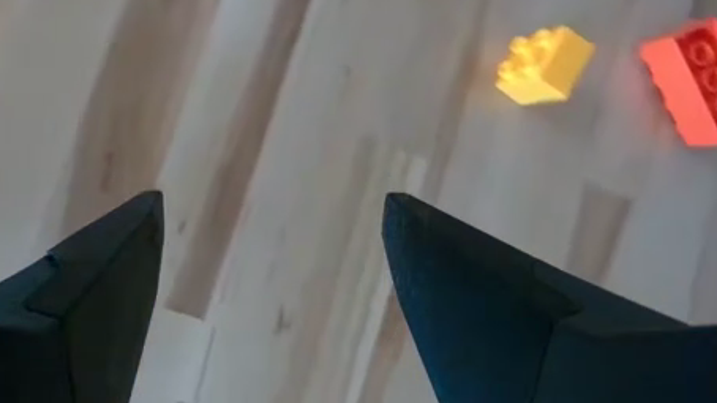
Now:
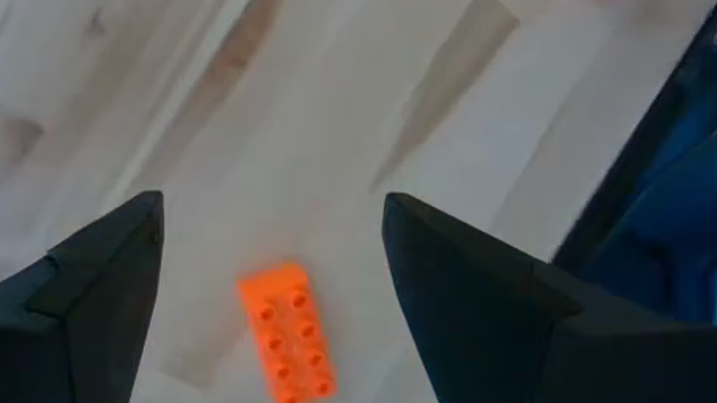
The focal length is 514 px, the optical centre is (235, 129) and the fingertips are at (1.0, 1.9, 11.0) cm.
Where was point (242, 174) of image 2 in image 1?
out of view
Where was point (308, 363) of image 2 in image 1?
out of view
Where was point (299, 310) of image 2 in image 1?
out of view
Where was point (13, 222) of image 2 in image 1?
out of view
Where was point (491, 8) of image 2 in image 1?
[603, 197]
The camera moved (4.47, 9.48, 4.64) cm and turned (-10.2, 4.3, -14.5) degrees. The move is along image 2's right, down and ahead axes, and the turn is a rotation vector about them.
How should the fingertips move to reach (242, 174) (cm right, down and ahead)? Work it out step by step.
In image 1: out of view, so can't triangulate
Estimated depth ≈ 24.5 cm
Right of the camera = (x − centre x) × depth / focal length = (242 − 235) × 24.5 / 514 = 0.3 cm
Down from the camera = (y − centre y) × depth / focal length = (174 − 129) × 24.5 / 514 = 2.1 cm
Offset = (right, down, depth) − fingertips = (0.3, 2.1, 24.5) − (1.0, 1.9, 11.0) = (-0.7, 0.2, 13.5) cm
Between the fingers? no
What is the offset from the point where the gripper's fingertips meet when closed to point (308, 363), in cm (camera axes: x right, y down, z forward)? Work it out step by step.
In image 1: out of view, so can't triangulate
Estimated depth ≈ 24.6 cm
Right of the camera = (x − centre x) × depth / focal length = (308 − 235) × 24.6 / 514 = 3.5 cm
Down from the camera = (y − centre y) × depth / focal length = (363 − 129) × 24.6 / 514 = 11.2 cm
Offset = (right, down, depth) − fingertips = (3.5, 11.2, 24.6) − (1.0, 1.9, 11.0) = (2.5, 9.3, 13.6) cm
Between the fingers? no
